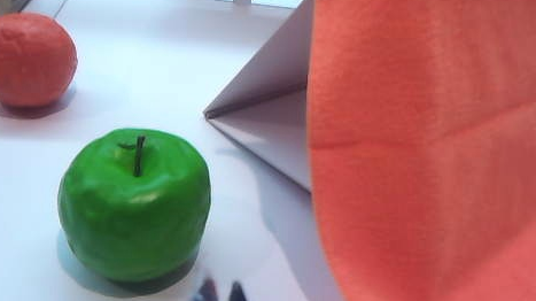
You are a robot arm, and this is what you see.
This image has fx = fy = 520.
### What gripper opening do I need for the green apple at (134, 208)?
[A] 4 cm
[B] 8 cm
B

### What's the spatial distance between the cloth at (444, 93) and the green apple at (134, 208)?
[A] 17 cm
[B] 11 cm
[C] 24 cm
A

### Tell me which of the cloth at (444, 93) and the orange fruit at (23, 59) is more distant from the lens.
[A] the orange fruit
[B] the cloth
A

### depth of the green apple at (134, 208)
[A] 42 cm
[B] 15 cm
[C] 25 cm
C

